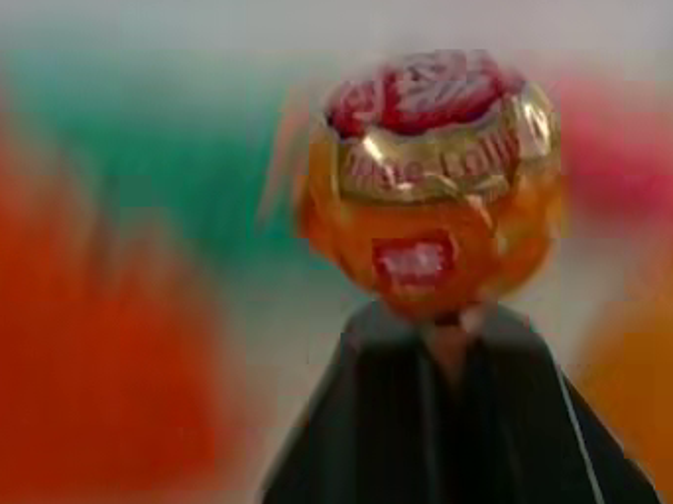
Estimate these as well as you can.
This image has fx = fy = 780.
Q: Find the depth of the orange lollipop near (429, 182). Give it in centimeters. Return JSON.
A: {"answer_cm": 7.4}
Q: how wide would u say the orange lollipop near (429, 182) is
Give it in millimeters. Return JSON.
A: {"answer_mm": 28}
